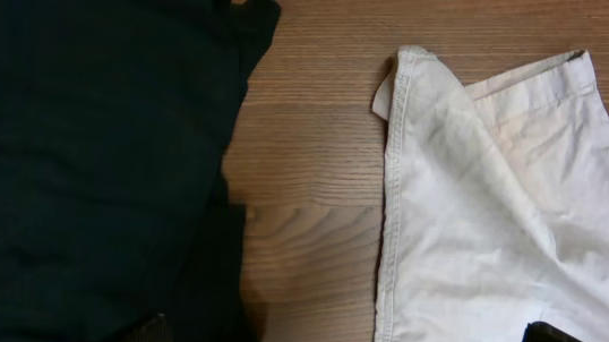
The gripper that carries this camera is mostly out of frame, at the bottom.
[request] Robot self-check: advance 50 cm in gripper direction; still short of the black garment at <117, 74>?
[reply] no
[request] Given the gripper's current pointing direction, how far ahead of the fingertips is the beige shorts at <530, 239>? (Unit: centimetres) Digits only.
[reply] 21.2
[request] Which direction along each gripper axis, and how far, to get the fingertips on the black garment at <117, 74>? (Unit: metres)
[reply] left by 0.182; up by 0.039; forward by 0.231
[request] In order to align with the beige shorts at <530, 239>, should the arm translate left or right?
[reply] right
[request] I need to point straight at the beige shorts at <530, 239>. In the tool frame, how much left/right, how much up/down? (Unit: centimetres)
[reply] right by 16.4; down by 10.0
